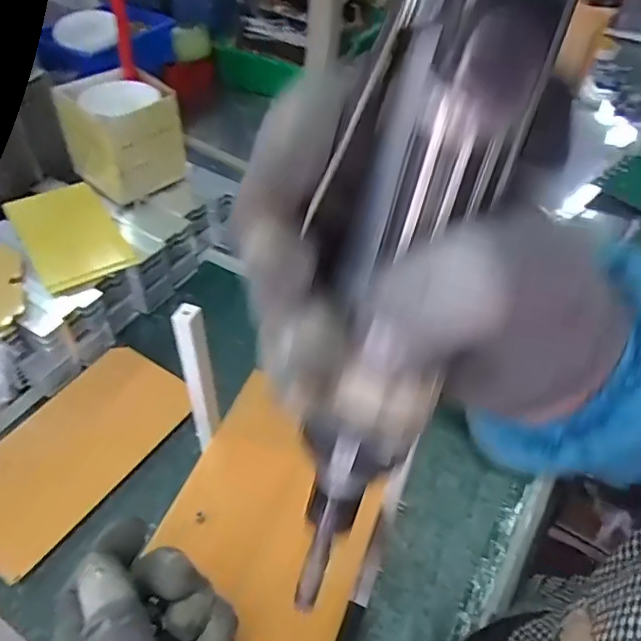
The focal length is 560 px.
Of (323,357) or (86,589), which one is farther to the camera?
(86,589)

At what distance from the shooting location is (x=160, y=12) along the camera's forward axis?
1.045 m

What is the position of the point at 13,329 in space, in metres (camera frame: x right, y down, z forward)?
(-0.311, 0.009, 0.570)

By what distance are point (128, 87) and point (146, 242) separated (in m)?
0.207

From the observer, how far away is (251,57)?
3.585 feet

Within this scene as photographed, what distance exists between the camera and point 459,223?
133 millimetres

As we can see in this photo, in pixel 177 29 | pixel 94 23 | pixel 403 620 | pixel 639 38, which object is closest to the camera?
pixel 403 620

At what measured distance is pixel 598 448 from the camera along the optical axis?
232mm

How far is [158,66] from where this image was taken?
41.35 inches

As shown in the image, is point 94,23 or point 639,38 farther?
point 639,38

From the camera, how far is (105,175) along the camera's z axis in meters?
0.693

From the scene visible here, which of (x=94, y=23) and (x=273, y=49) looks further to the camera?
(x=273, y=49)

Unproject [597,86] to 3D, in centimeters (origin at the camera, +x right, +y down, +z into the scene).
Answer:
(60.8, -51.4, 123.9)

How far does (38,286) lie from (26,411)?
133 millimetres

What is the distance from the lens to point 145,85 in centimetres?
70.5

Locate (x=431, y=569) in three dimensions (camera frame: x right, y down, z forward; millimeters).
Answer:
(97, 219, 495)

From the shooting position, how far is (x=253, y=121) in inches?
42.36

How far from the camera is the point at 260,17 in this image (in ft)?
3.396

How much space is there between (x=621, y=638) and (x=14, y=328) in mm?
567

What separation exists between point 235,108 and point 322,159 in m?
1.046

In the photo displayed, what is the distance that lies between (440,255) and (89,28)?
37.67 inches

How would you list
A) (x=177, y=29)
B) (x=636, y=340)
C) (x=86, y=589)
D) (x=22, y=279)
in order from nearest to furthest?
(x=636, y=340) < (x=86, y=589) < (x=22, y=279) < (x=177, y=29)

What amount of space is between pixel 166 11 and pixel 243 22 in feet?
0.493
